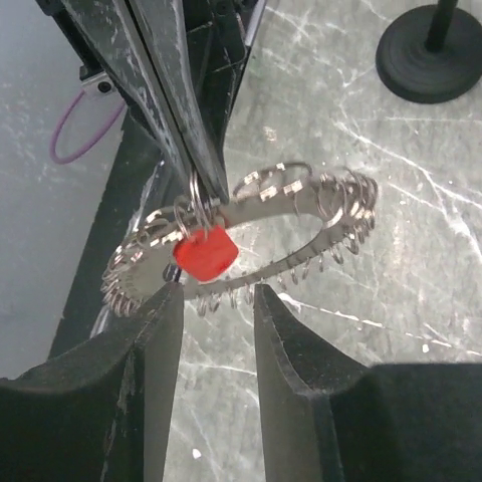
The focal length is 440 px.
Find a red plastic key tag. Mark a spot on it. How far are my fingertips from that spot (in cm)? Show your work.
Where the fingertips would meet: at (215, 293), depth ≈ 14.9 cm
Red plastic key tag: at (205, 255), depth ≈ 15.8 cm
Forward = object depth - fingertip depth = 15.8 - 14.9 = 0.9 cm
Right of the fingertips ≈ -0.4 cm
Down from the fingertips ≈ -1.3 cm
Total distance = √(forward² + right² + down²) = √(0.9² + (-0.4)² + (-1.3)²) = 1.6 cm
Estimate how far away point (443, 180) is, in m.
0.434
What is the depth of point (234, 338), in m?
0.447
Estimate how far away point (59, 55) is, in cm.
57.5
